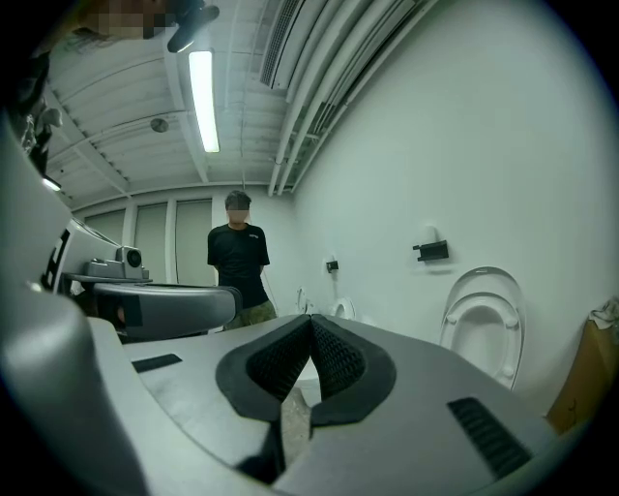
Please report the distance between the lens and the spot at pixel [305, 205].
2.35 m
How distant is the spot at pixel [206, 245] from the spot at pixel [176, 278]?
0.78 m
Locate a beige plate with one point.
not in the image
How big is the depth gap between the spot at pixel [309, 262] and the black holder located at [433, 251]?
1.69 m
